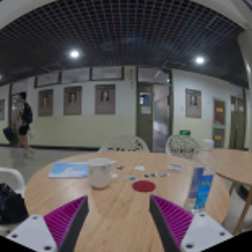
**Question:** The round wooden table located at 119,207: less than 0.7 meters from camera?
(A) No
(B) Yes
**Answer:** B

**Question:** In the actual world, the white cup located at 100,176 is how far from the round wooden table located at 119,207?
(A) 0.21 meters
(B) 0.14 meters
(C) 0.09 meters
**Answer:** B

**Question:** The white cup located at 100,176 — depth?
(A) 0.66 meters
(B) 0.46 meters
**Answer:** B

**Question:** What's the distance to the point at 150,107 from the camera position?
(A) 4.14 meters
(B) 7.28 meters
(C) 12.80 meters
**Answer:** A

